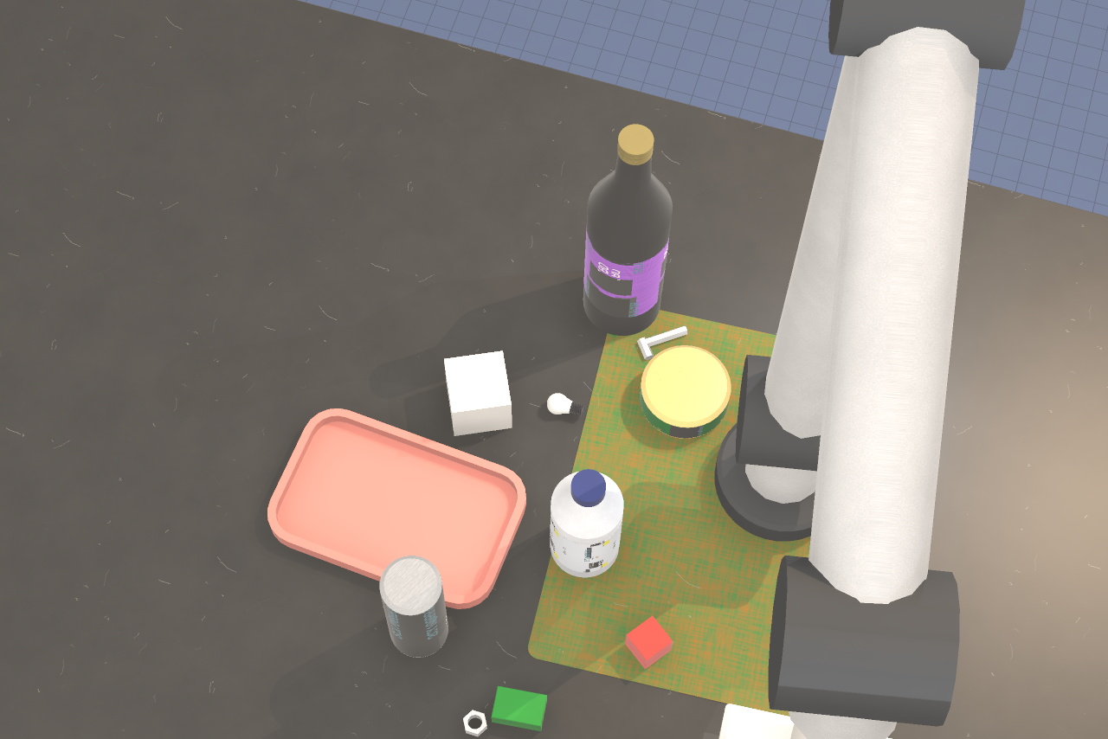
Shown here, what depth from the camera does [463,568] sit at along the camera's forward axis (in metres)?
1.774

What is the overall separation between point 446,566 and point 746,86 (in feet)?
3.906

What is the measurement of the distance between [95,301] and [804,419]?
0.725m

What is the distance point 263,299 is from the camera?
1.891 m

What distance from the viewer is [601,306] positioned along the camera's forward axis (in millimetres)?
1835

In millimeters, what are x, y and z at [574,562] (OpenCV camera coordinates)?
(18, 173, 1739)

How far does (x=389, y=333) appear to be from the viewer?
1.877 m

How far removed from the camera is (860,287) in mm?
1133

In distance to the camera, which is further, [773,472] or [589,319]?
[589,319]

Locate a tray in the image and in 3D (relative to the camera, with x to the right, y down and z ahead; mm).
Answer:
(396, 504), at (-146, 125, 1800)

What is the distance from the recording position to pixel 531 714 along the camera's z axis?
1701 mm

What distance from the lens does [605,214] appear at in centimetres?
169.8

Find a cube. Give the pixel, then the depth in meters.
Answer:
(478, 393), 1.790 meters

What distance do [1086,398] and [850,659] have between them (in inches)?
31.86

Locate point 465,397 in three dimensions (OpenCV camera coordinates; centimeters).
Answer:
(-8.2, 2.6, 178.8)

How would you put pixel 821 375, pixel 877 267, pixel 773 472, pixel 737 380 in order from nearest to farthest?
1. pixel 877 267
2. pixel 821 375
3. pixel 773 472
4. pixel 737 380

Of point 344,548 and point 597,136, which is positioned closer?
point 344,548

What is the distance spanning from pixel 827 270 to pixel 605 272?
1.342 feet

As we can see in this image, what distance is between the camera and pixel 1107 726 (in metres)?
1.720
